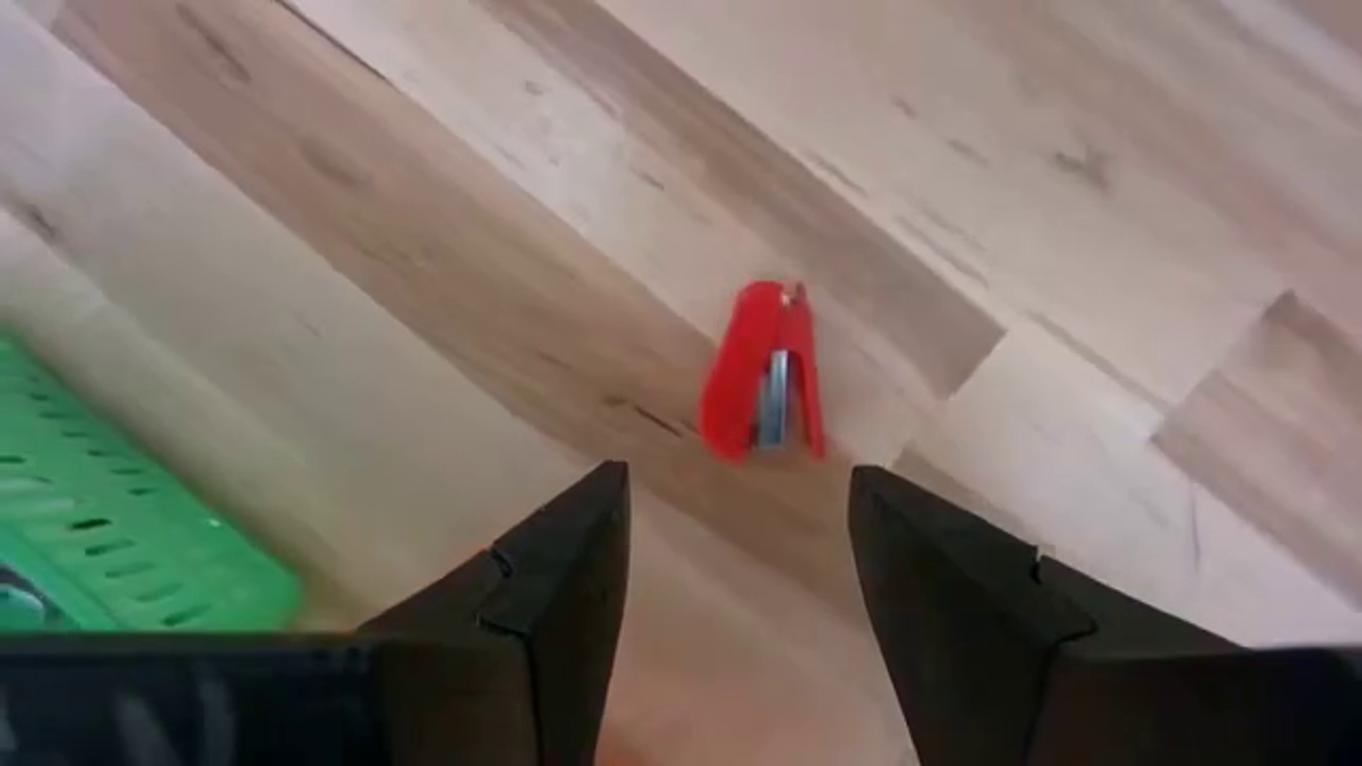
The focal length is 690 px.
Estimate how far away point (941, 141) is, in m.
0.15
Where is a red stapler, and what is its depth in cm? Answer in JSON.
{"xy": [762, 373], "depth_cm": 14.7}
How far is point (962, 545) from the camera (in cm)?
7.7
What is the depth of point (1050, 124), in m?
0.15
